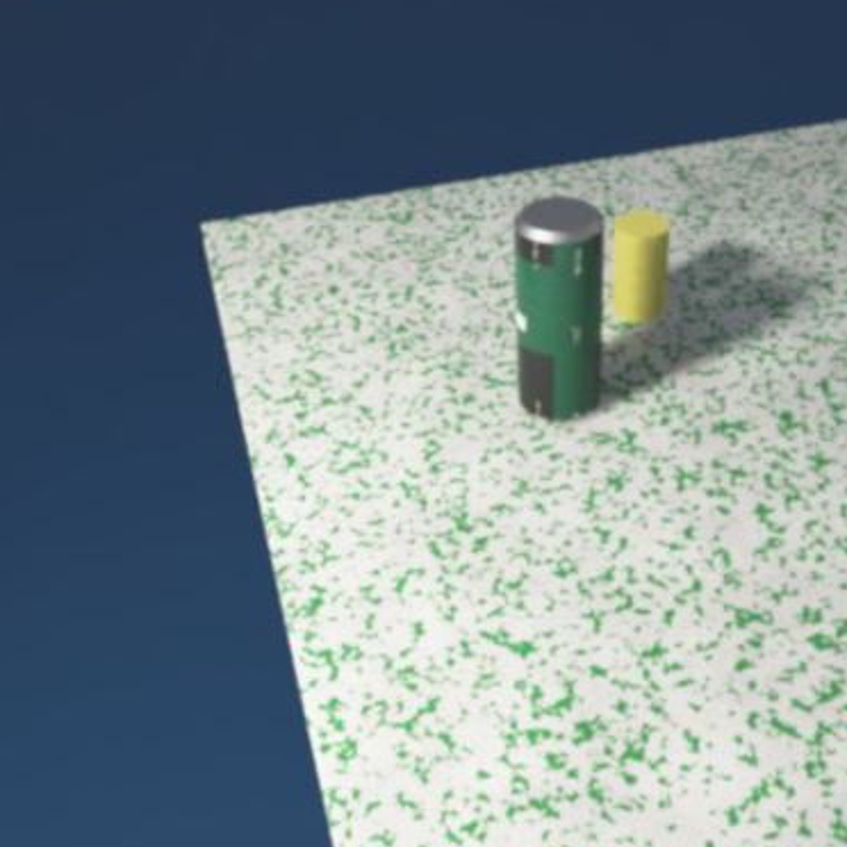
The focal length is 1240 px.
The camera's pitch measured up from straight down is 53°.
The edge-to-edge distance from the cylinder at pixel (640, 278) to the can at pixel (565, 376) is 0.08 m.
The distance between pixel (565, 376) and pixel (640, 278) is 0.13 m.
